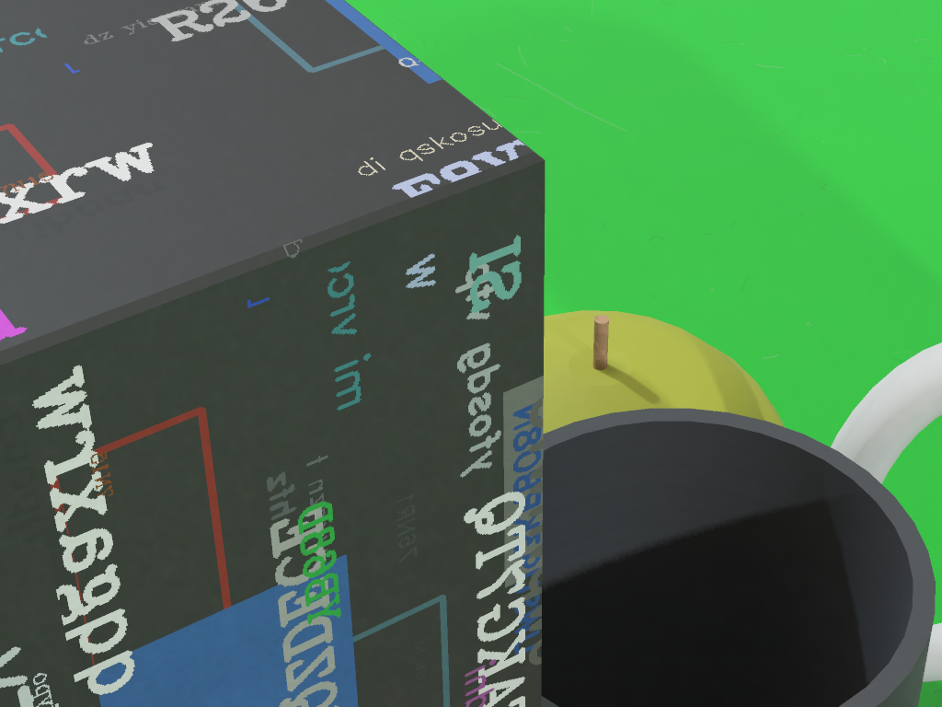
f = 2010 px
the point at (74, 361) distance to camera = 6.8 in
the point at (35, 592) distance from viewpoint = 7.3 in
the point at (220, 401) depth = 7.3 in
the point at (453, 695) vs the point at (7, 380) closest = The point at (7, 380)
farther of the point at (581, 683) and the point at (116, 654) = The point at (581, 683)
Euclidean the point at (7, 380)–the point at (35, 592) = 1.0 in
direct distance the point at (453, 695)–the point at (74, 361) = 3.0 in
